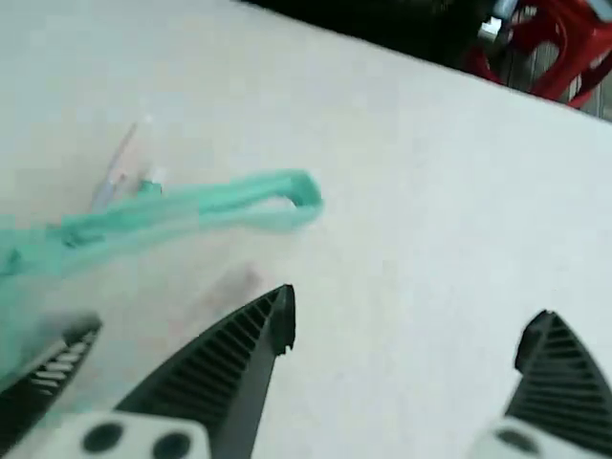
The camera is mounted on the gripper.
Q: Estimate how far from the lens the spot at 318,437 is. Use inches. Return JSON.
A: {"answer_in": 12.8}
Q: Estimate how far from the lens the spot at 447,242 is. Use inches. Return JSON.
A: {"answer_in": 15.2}
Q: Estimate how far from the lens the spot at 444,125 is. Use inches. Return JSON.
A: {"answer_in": 16.9}
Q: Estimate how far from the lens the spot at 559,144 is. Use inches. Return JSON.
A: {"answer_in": 17.4}
